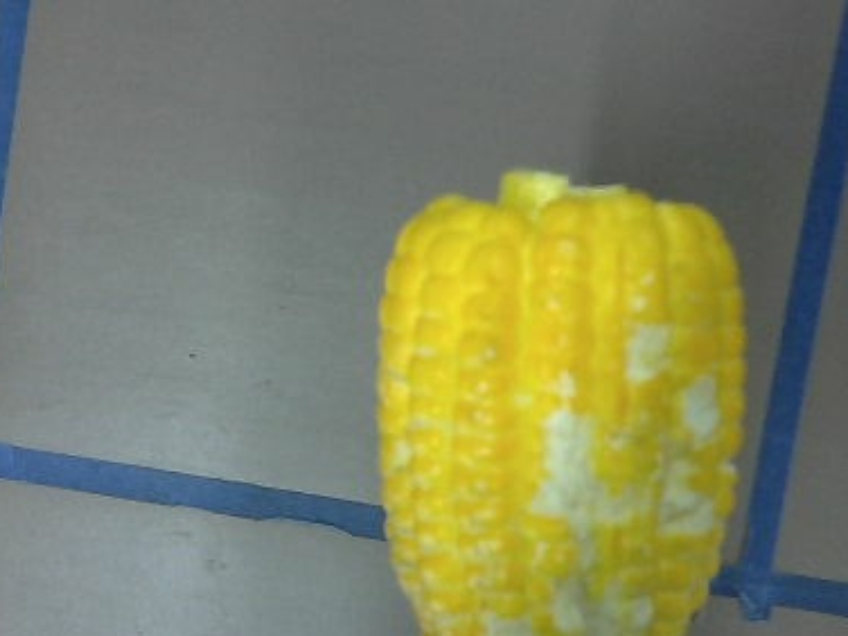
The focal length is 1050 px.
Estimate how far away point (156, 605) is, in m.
0.31
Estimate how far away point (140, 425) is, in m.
0.31
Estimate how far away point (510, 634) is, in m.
0.13
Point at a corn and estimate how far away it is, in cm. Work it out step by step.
Location: (562, 337)
Edge pixels: (386, 518), (722, 518)
Size in the image = 722 - 386 = 336 px
Real size ≈ 4.4 cm
Depth = focal length · real size / size in the image = 1050 · 4.4 / 336 = 13.8 cm
